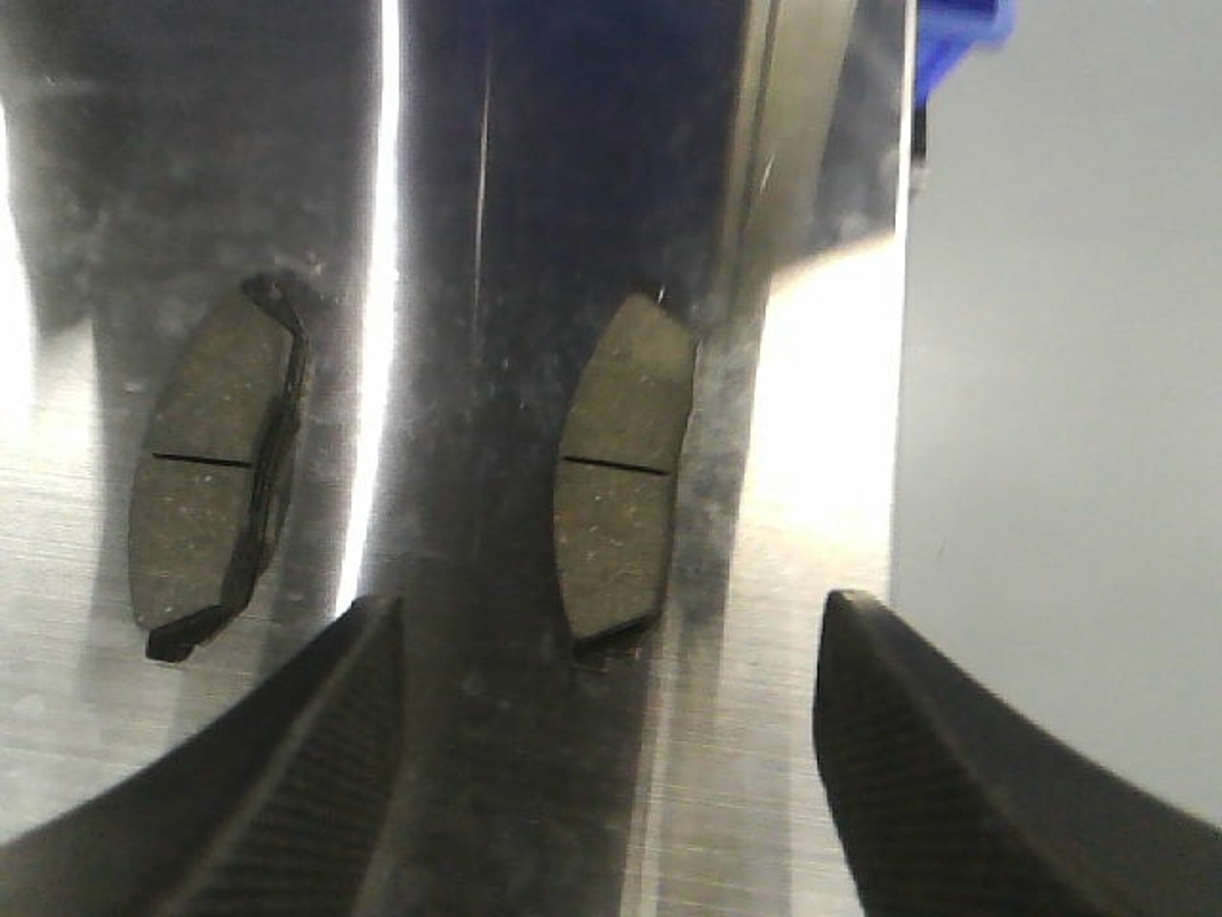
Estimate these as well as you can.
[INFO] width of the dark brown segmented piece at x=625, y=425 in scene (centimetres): 3.4
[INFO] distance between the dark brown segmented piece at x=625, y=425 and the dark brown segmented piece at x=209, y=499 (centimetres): 12.0
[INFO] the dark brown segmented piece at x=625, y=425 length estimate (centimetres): 10.0
